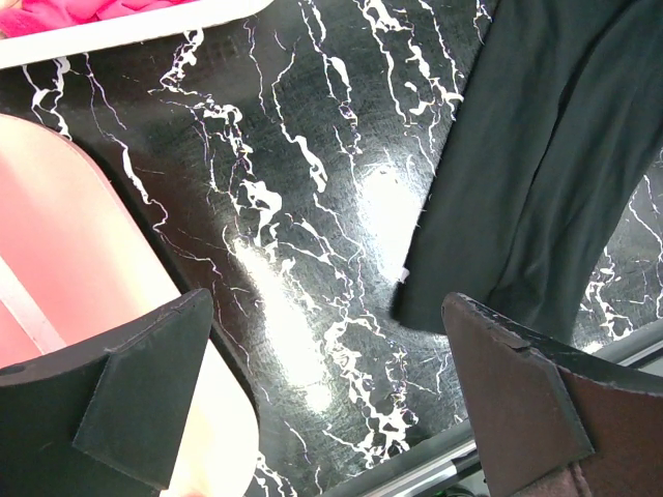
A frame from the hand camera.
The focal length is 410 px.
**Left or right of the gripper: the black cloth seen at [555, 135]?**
right

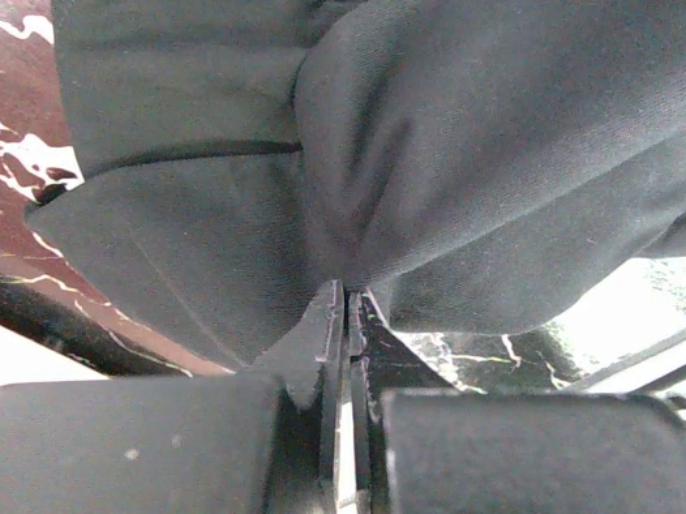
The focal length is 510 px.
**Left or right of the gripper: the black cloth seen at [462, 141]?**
right

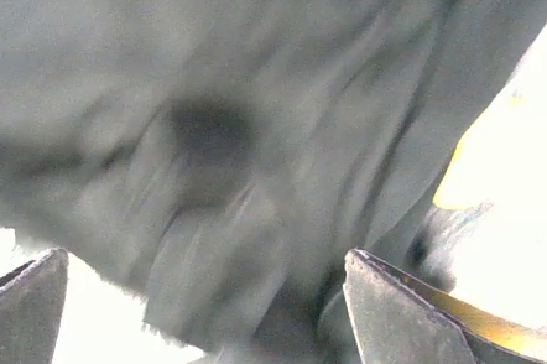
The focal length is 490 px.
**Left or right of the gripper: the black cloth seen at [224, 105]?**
right

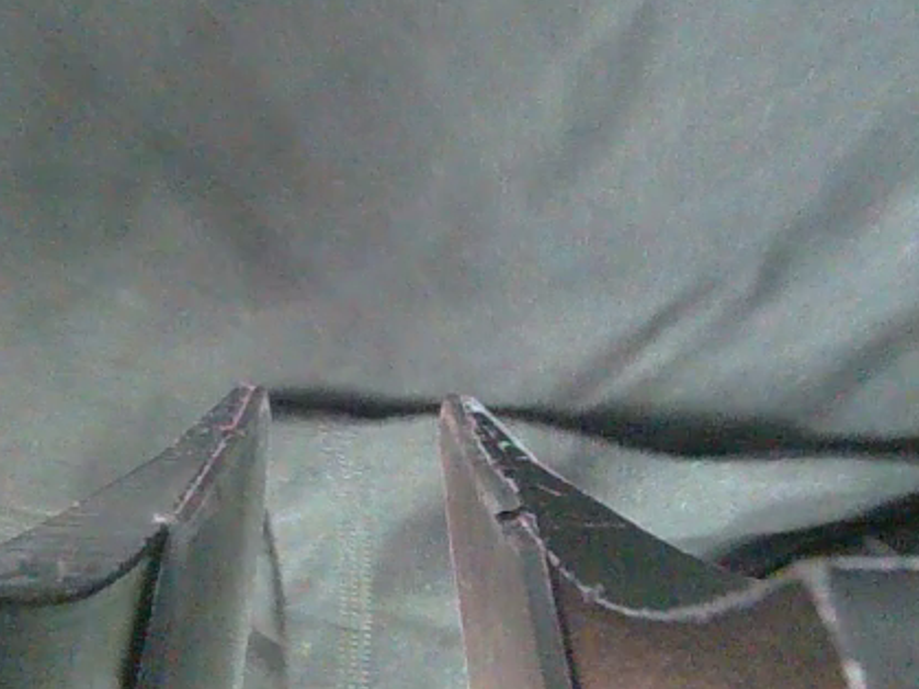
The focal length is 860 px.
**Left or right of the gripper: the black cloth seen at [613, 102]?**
right

